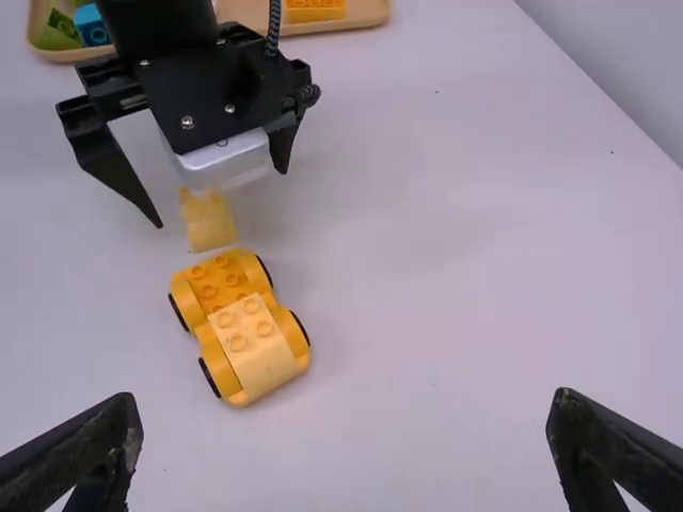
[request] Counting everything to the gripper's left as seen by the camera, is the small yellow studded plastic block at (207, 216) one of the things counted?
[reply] yes
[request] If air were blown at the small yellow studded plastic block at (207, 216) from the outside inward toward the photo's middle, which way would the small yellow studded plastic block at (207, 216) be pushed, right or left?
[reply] right
